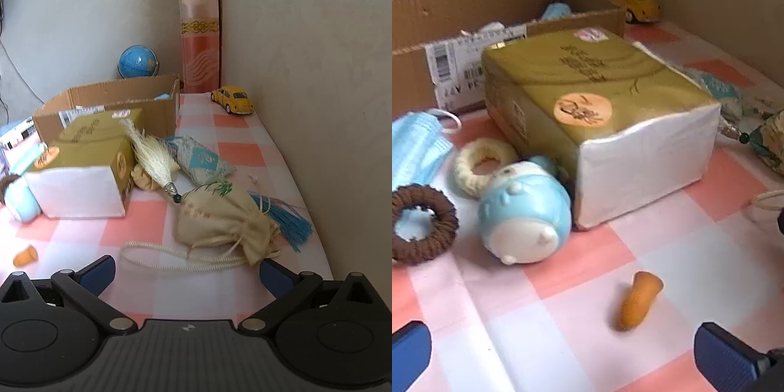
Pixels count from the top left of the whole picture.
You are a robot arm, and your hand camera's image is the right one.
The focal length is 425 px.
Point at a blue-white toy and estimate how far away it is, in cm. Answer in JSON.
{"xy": [525, 220], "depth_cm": 18.9}
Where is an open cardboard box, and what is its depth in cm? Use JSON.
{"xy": [397, 32], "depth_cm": 35.5}
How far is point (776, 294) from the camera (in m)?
0.201
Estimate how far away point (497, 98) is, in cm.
27.2
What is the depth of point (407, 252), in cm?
20.4
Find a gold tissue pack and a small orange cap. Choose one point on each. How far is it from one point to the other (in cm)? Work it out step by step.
Gold tissue pack: pixel (595, 100), depth ≈ 21.3 cm
Small orange cap: pixel (640, 294), depth ≈ 19.1 cm
Gap in the image plane ≈ 9.8 cm
Depth gap = 21.3 - 19.1 = 2.2 cm
Distance = √(gap in the image plane² + depth gap²) = √(9.8² + 2.2²) = 10.0 cm
